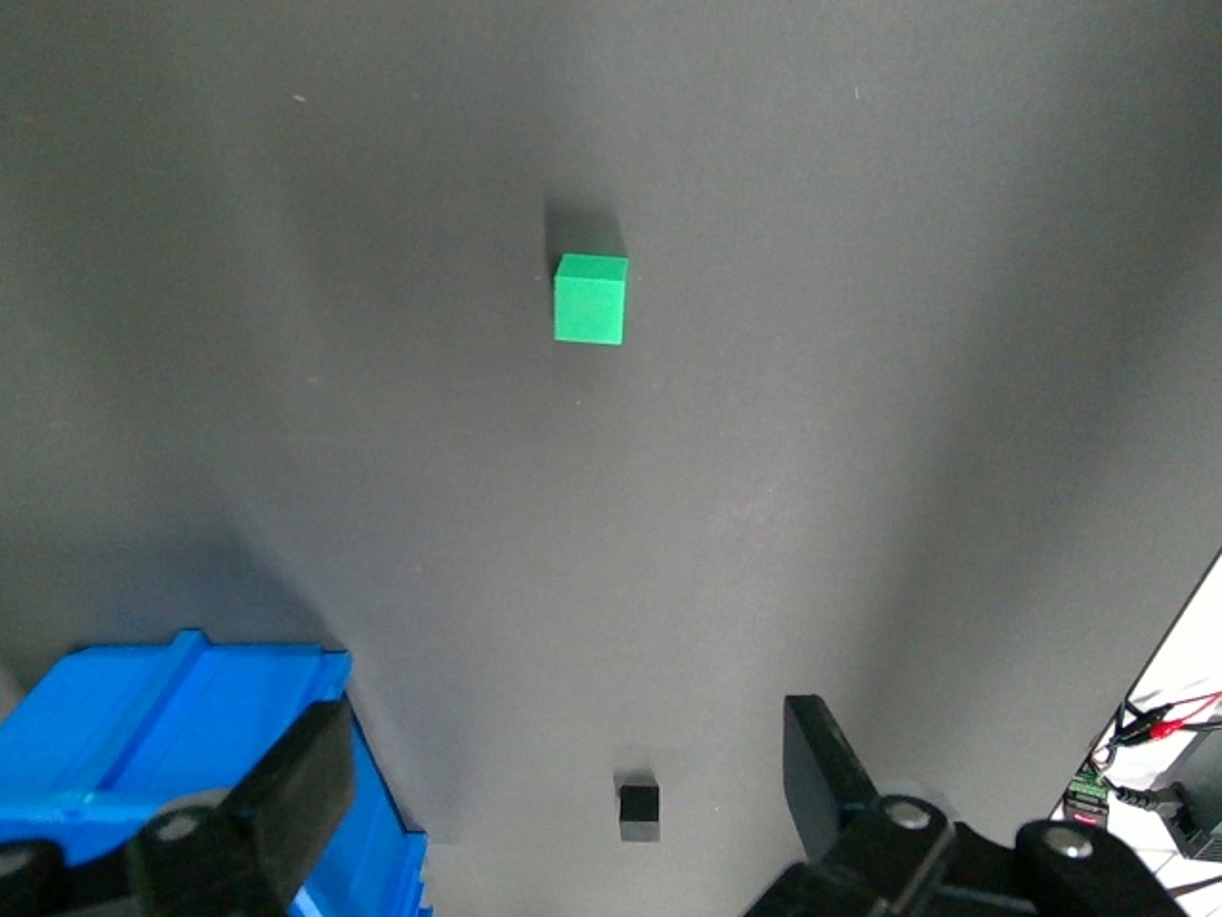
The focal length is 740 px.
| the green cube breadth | 3.6 cm |
